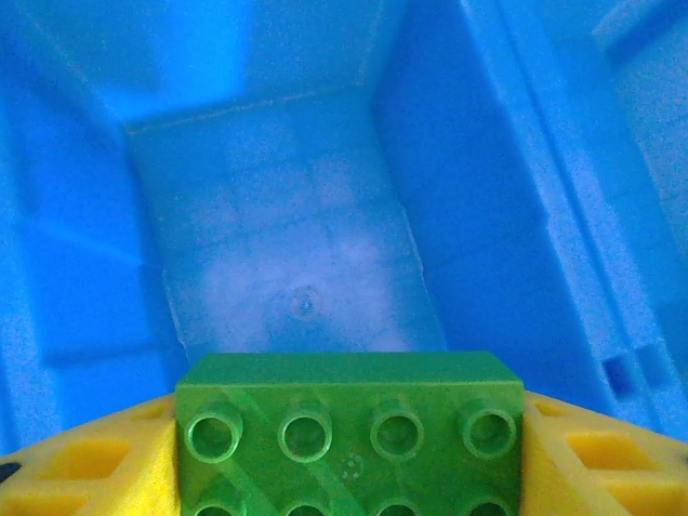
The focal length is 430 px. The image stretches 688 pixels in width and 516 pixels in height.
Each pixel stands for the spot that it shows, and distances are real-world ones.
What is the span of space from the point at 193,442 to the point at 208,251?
0.147 meters

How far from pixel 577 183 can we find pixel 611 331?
0.139ft

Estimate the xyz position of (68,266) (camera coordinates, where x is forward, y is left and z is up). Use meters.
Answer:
(0.121, 0.079, -0.002)

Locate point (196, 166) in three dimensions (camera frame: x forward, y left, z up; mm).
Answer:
(218, 76, 47)

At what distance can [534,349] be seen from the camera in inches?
5.62

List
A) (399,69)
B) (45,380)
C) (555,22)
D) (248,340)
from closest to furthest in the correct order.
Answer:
(45,380), (399,69), (248,340), (555,22)

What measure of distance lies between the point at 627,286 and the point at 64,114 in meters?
0.187

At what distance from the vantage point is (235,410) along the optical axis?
0.075 metres

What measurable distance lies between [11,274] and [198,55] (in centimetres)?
11.7

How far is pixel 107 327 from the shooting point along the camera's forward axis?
0.439 feet

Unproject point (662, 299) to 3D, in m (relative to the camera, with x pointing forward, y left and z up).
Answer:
(0.238, -0.180, -0.023)

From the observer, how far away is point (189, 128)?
219 millimetres

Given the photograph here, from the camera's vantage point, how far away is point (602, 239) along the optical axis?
0.119 metres

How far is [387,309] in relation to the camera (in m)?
0.218

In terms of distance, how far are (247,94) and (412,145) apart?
0.088 m

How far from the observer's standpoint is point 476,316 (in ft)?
0.589

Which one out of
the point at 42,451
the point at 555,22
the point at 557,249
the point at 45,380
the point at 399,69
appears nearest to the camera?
the point at 42,451

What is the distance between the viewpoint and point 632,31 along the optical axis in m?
0.233

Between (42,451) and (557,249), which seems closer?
(42,451)

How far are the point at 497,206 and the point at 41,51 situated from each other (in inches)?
6.33

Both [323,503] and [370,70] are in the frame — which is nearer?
[323,503]

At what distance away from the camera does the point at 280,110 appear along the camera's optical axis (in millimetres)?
226
